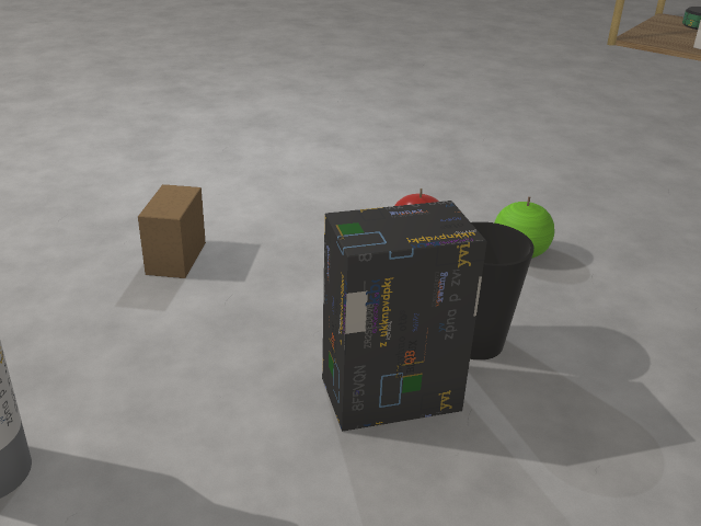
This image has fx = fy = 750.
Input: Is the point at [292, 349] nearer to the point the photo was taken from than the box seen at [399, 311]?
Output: No.
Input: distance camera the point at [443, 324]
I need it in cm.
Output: 55.2 cm.
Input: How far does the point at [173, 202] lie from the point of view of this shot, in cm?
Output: 75.5 cm.
